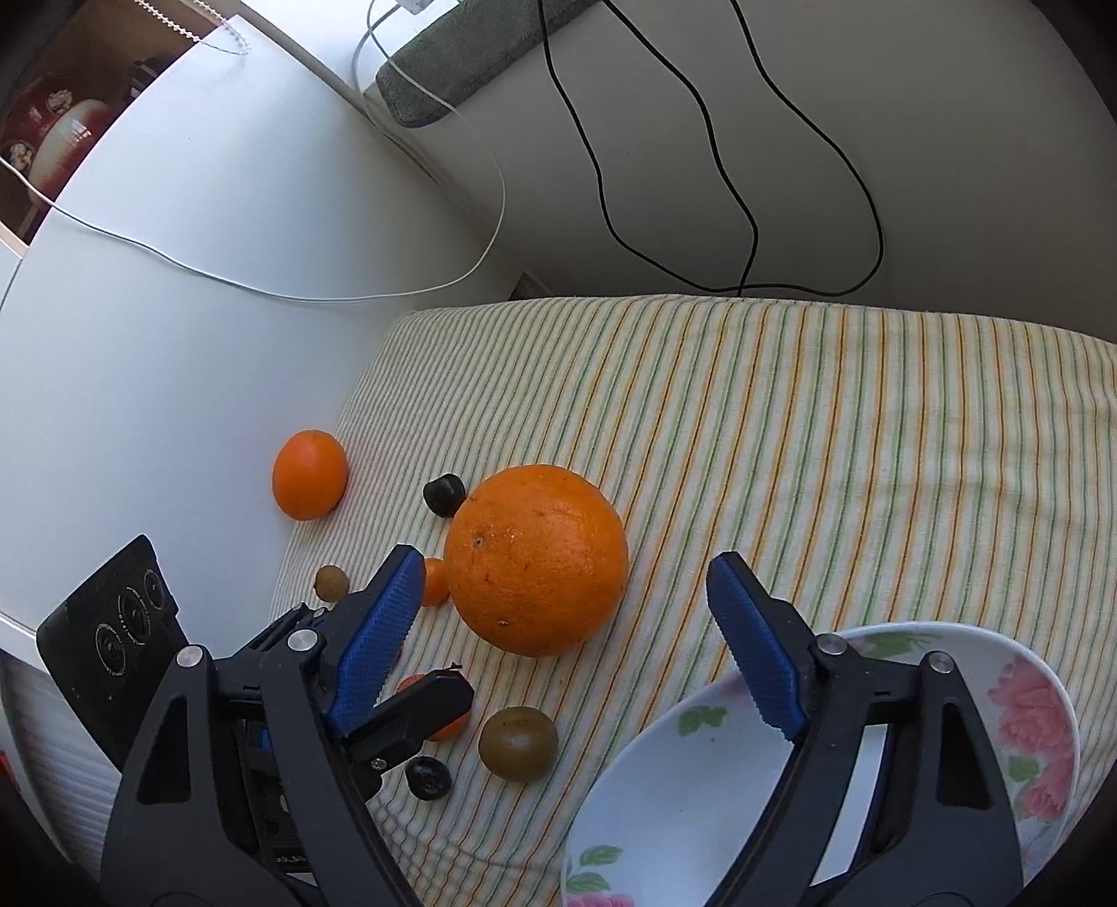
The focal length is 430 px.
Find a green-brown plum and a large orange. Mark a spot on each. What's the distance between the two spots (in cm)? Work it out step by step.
Green-brown plum: pixel (519, 741), depth ≈ 13.5 cm
Large orange: pixel (536, 559), depth ≈ 13.1 cm
Gap in the image plane ≈ 7.9 cm
Depth gap = 13.5 - 13.1 = 0.4 cm
Total distance = √(gap in the image plane² + depth gap²) = √(7.9² + 0.4²) = 7.9 cm
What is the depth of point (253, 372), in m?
0.311
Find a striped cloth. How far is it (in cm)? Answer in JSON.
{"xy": [803, 433], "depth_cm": 14.8}
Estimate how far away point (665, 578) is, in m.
0.158
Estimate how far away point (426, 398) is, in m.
0.303
